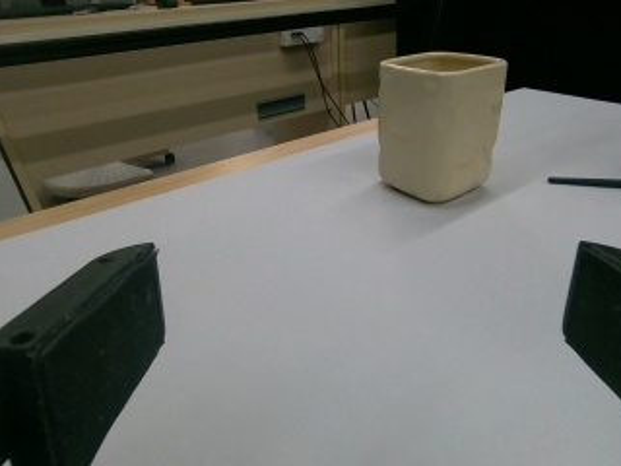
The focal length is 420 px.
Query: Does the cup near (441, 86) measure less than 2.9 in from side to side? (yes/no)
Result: No.
